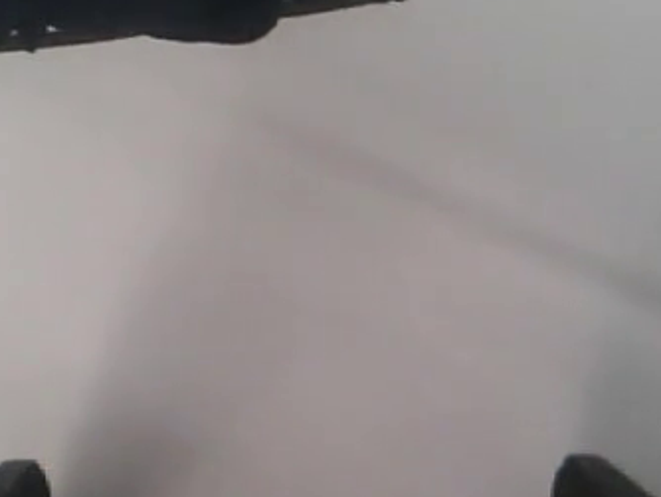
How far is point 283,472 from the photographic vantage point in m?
0.13

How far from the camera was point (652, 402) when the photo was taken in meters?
0.13

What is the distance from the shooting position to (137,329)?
13.7cm

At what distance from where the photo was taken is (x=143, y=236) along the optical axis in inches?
5.58

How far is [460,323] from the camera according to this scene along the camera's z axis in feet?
0.45

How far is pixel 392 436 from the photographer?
0.13m

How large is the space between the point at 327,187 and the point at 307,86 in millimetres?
17

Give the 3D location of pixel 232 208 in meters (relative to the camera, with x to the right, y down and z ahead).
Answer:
(-0.014, -0.006, 0.143)

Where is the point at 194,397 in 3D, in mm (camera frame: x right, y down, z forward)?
(-19, 21, 135)

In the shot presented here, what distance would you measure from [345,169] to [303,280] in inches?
0.71

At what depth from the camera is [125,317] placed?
0.14 meters

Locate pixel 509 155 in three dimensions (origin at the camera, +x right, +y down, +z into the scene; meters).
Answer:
(0.026, -0.014, 0.145)

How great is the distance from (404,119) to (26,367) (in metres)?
0.07

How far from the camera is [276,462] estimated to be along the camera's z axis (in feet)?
0.43

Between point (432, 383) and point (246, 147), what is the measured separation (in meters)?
0.04

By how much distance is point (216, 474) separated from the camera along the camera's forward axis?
13.1cm
